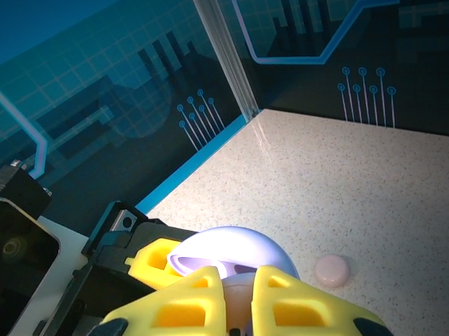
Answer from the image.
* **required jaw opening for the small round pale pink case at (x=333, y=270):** 1.9 in
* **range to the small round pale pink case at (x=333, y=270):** 17.4 in
